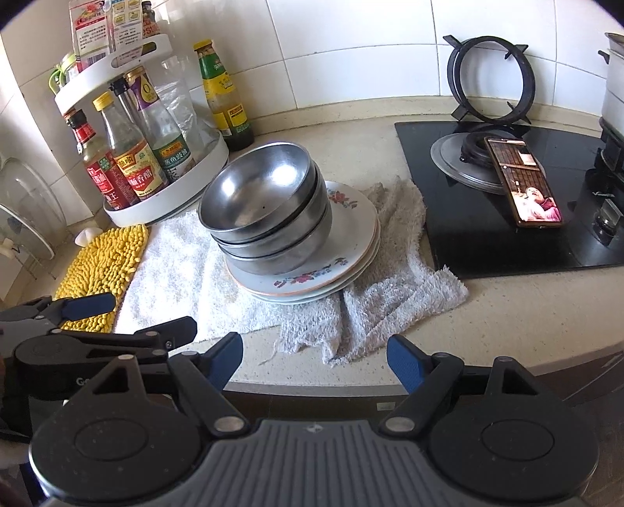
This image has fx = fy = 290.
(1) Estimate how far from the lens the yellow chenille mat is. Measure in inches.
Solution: 16.5
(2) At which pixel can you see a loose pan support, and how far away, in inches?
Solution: [489, 78], 18.1 inches
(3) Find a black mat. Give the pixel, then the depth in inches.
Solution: Not found
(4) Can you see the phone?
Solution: Yes
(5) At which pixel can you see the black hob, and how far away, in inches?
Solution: [507, 218], 12.2 inches
